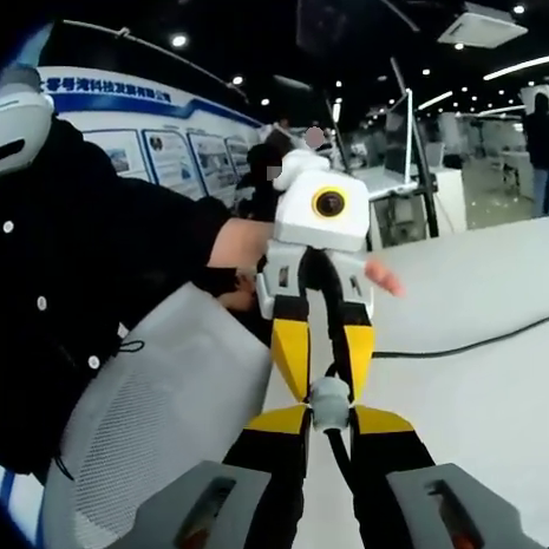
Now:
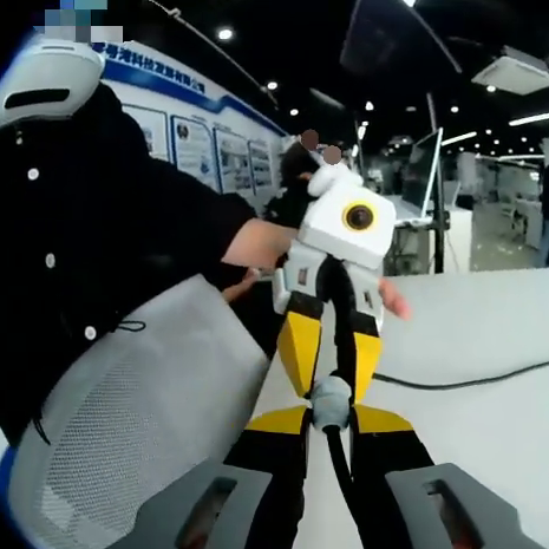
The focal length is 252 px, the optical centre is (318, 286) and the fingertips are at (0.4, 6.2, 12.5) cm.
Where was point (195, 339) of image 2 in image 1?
[195, 345]
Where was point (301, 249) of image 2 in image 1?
[279, 248]
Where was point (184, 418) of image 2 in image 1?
[197, 423]
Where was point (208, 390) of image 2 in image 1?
[216, 392]
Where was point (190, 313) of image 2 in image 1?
[186, 321]
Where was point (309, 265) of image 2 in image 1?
[289, 262]
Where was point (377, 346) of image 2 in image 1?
[370, 335]
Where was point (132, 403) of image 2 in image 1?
[145, 418]
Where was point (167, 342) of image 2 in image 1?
[168, 355]
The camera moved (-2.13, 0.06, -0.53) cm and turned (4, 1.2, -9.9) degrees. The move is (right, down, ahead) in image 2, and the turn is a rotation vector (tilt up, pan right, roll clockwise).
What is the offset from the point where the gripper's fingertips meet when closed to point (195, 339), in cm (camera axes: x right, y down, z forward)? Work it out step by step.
Match in image 1: (195, 345)
Lens distortion: too large to triangulate
Depth by eye: about 30.8 cm
Right of the camera: about -16.7 cm
Down from the camera: about 7.1 cm
Offset = (right, down, depth) - fingertips = (-16.7, 7.1, 30.8) - (0.4, 6.2, 12.5) = (-17.1, 0.9, 18.3) cm
Would the fingertips close on that exact spot? no
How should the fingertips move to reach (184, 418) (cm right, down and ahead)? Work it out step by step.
Match in image 1: (197, 423)
Lens distortion: too large to triangulate
Depth by eye: about 23.6 cm
Right of the camera: about -15.7 cm
Down from the camera: about 15.5 cm
Offset = (right, down, depth) - fingertips = (-15.7, 15.5, 23.6) - (0.4, 6.2, 12.5) = (-16.1, 9.3, 11.1) cm
Would the fingertips close on that exact spot? no
